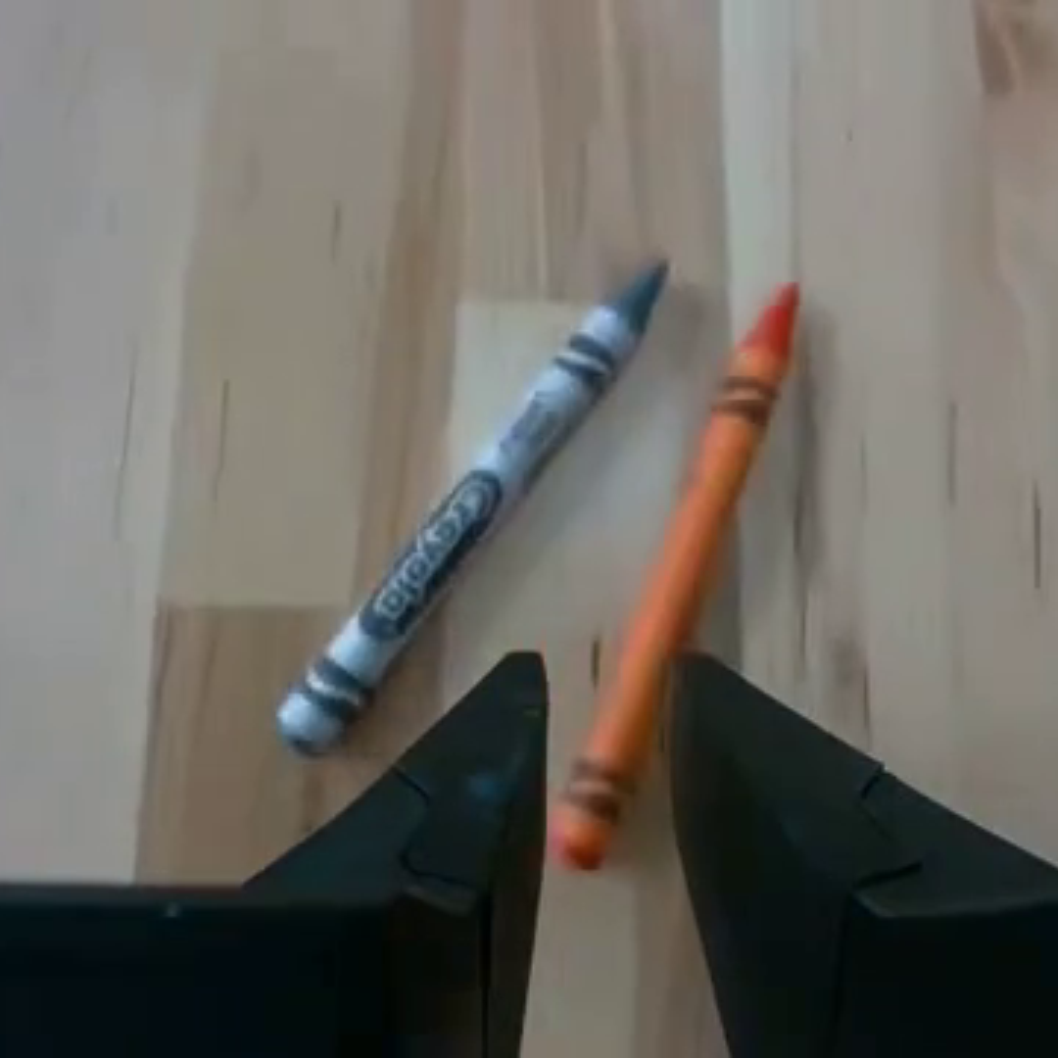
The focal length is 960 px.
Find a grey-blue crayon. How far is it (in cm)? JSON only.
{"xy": [465, 530], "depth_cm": 13.9}
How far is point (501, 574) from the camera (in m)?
0.145
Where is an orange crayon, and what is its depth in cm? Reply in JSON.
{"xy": [680, 574], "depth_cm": 13.8}
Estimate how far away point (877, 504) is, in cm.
14.7
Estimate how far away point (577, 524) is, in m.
0.146
